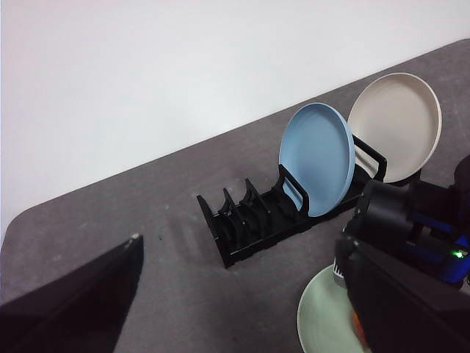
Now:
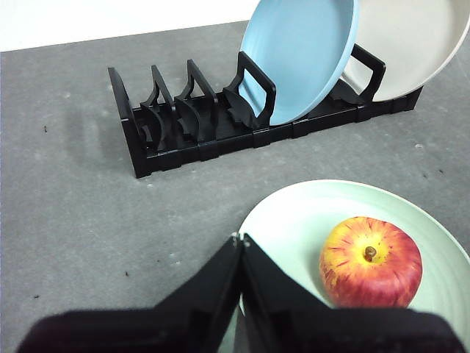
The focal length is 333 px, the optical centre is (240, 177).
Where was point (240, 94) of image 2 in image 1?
[284, 190]
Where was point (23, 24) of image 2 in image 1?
[125, 155]
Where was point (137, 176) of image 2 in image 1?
[226, 267]
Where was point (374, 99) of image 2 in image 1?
[385, 182]
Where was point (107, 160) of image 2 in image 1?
[204, 257]
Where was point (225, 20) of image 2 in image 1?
[263, 115]
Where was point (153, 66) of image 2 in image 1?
[224, 188]
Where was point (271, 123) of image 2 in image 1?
[309, 215]
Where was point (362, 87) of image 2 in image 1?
[375, 170]
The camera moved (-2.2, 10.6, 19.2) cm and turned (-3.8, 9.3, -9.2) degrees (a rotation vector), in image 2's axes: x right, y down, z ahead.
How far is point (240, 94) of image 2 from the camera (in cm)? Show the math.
Same point in image 1: (284, 190)
Lens distortion: small
Corrected for the turn = (284, 190) rotated by (3.8, -9.3, 9.2) degrees = (229, 170)
Shift in y = 170 − 94 = 76 px
Pixels from centre = 170 − 177 = -7 px
Depth = (focal length × move down − pixels from centre × move ahead) / shift = (333 × 10.6 − (-7) × 19.2) / 76 = (3529.8 − (-134.4)) / 76 = 3664.2 / 76 = 48.2 cm
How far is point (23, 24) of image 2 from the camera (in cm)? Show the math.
Same point in image 1: (125, 155)
Lens distortion: small
Corrected for the turn = (125, 155) rotated by (3.8, -9.3, 9.2) degrees = (67, 106)
Shift in y = 106 − 24 = 82 px
Pixels from centre = 106 − 177 = -71 px
Depth = (focal length × move down − pixels from centre × move ahead) / shift = (333 × 10.6 − (-71) × 19.2) / 82 = (3529.8 − (-1363.2)) / 82 = 4893 / 82 = 59.7 cm
